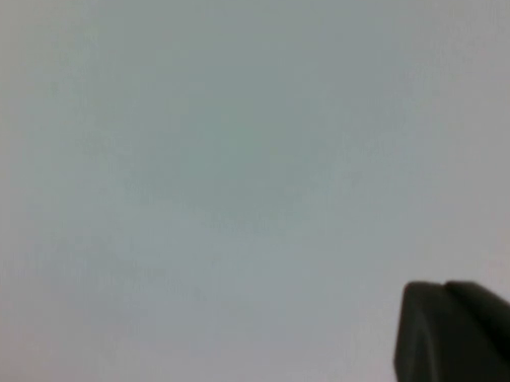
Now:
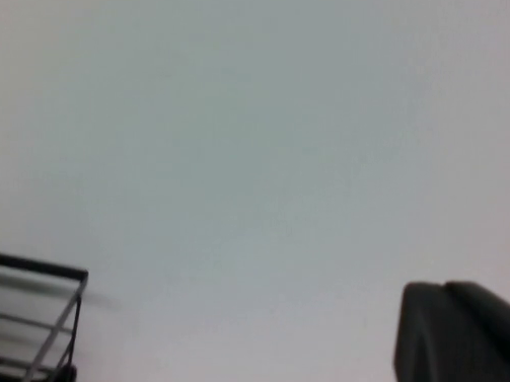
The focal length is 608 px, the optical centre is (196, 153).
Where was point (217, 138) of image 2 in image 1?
out of view
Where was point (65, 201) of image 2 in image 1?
out of view
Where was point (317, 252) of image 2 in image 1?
out of view
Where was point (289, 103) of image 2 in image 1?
out of view
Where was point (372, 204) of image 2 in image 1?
out of view
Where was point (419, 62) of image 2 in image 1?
out of view
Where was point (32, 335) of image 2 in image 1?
out of view
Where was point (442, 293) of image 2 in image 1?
on the gripper
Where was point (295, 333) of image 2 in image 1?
out of view
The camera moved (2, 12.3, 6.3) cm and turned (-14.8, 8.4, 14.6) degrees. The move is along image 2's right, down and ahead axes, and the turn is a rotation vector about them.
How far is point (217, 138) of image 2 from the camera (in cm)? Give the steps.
In image 1: out of view, so can't triangulate
Estimated depth ~ 53.0 cm
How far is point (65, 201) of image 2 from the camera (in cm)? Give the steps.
In image 1: out of view, so can't triangulate
Estimated depth ~ 54.2 cm
